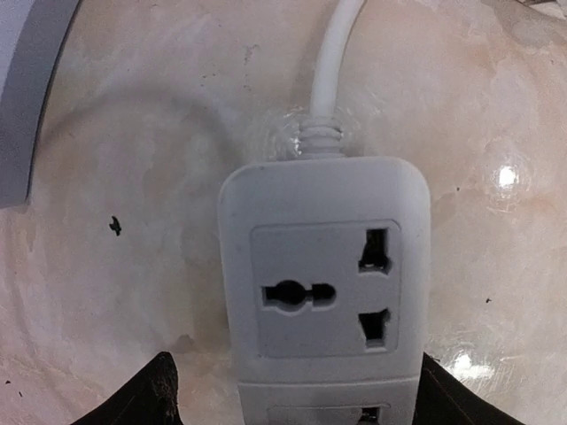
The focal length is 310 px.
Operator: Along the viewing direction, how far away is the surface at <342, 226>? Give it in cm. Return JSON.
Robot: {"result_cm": 6.2}
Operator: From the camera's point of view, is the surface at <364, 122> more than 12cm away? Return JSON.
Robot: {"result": false}
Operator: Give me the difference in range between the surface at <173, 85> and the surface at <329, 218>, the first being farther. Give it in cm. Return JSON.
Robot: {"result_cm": 3.7}
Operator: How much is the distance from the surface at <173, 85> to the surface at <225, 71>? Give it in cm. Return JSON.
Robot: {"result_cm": 1.9}
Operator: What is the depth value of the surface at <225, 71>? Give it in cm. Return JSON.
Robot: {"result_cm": 9.7}
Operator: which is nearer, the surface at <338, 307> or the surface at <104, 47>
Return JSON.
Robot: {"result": "surface at <338, 307>"}
